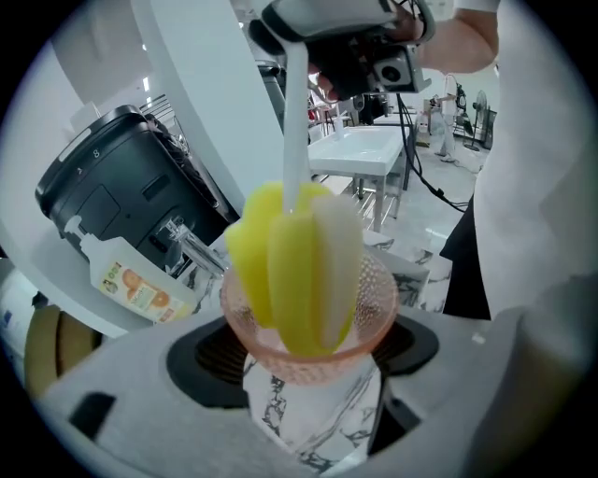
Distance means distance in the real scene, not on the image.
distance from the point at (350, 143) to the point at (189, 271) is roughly 88.9 centimetres
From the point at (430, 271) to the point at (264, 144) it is 47.0 centimetres.
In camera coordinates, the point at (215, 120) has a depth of 24.0 centimetres.
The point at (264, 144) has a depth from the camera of 35.8 centimetres.
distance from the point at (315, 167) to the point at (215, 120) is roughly 43.5 centimetres
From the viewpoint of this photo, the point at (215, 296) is 28.0 centimetres away.
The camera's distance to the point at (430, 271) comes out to 14.8 centimetres.
